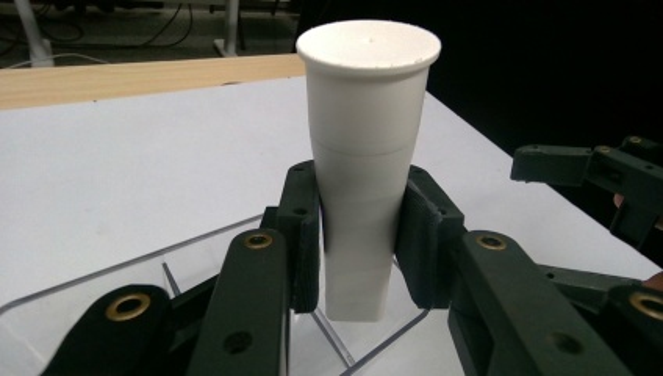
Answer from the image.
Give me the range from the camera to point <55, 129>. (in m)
Estimated at 0.261 m.
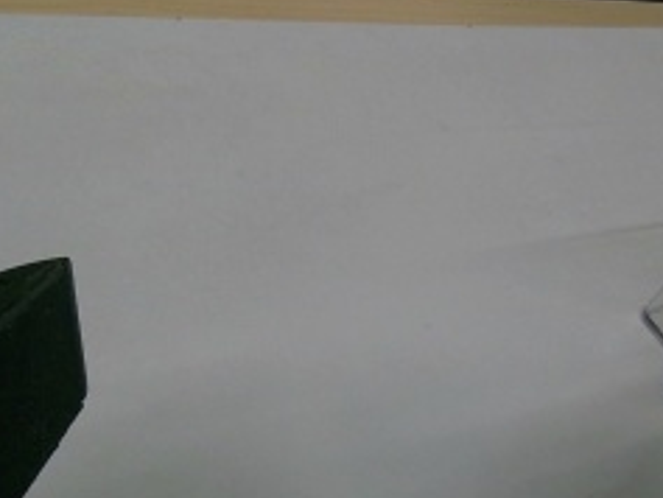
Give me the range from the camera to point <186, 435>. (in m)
Estimated at 0.183 m.
